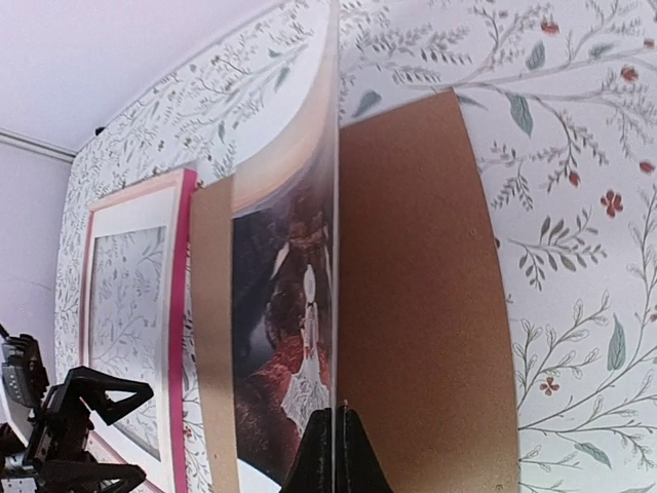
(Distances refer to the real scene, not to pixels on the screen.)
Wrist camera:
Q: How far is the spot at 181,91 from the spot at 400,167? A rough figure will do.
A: 381 millimetres
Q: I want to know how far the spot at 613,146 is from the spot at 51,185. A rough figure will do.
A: 1090 millimetres
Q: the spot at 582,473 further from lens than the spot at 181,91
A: no
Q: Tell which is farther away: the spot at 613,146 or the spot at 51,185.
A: the spot at 51,185
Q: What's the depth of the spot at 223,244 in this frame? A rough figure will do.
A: 344 millimetres
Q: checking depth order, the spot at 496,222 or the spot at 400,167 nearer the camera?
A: the spot at 496,222
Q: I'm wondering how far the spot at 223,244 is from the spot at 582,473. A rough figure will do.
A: 366 millimetres
